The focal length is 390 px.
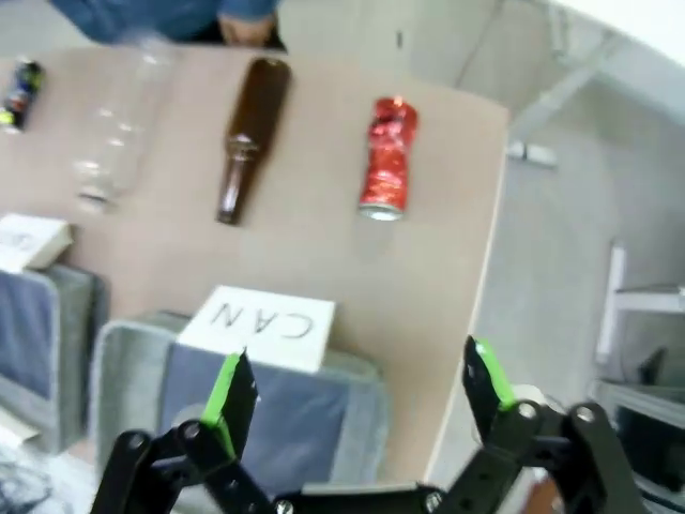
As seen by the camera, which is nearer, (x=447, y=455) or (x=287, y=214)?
(x=287, y=214)

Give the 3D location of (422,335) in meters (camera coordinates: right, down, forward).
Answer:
(0.088, 0.079, 0.422)

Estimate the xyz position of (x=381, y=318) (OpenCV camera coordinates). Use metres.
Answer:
(0.043, 0.059, 0.423)

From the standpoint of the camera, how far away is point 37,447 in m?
0.336

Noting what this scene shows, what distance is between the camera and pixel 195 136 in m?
0.436

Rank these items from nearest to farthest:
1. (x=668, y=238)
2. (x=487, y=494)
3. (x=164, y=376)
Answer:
(x=487, y=494) < (x=164, y=376) < (x=668, y=238)

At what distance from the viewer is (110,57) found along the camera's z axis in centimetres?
44.7

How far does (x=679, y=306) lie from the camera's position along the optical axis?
0.838m

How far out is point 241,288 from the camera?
1.394ft

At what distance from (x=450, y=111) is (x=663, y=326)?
1520 millimetres

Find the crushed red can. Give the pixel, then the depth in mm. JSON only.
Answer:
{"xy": [385, 161], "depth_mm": 392}

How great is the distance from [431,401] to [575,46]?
66.29 inches

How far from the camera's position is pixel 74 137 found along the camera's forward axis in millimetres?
438

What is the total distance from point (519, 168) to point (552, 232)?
0.269 metres

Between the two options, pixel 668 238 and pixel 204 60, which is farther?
pixel 668 238

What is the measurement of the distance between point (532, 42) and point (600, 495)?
1.813 m

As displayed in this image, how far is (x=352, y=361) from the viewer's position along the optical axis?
376 mm

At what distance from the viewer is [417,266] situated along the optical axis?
0.427m
